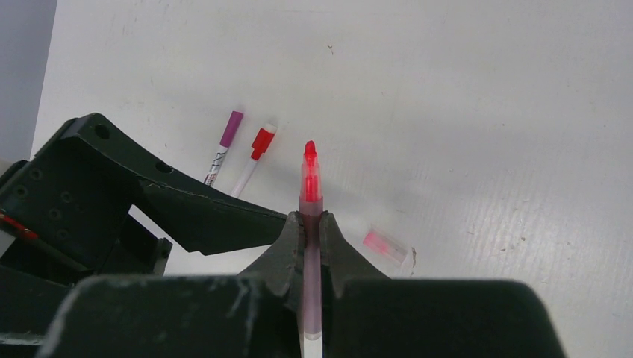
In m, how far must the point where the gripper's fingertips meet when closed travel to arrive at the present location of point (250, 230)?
0.054

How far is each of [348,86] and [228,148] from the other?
0.488ft

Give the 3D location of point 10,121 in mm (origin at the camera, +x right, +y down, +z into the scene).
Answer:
(-533, -106, 557)

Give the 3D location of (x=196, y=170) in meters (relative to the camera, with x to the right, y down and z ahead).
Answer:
(-0.142, -0.014, 0.380)

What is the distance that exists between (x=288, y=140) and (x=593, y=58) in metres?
0.259

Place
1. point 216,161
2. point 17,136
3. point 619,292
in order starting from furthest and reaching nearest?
point 17,136 > point 216,161 > point 619,292

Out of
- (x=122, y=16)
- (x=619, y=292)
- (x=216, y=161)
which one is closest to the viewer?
(x=619, y=292)

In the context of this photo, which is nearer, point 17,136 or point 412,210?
point 412,210

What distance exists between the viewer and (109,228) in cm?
16.0

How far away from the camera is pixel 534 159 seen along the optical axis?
250 mm

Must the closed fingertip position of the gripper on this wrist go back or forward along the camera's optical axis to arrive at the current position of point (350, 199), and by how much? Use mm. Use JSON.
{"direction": "forward", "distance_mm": 157}

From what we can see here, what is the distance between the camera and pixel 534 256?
0.248 m

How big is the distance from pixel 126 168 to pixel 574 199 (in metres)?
0.299

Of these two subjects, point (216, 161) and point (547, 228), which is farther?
point (216, 161)

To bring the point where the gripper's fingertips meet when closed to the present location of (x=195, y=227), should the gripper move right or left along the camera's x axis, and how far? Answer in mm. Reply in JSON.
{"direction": "left", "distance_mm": 68}

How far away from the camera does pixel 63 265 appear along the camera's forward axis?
14.2 centimetres

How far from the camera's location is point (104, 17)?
455mm

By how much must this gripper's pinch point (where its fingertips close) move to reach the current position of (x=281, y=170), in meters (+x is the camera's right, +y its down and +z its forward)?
(-0.035, -0.030, 0.187)

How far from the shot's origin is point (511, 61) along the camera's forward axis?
259 millimetres

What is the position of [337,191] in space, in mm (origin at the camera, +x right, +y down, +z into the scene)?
(20, 9, 312)

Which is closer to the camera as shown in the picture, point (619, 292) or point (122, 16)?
point (619, 292)

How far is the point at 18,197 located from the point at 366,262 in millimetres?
138

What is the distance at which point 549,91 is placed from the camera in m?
0.248

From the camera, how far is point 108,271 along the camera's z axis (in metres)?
0.154

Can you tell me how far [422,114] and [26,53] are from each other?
0.675 m

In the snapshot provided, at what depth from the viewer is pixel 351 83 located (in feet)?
1.018

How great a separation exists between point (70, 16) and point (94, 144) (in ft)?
1.612
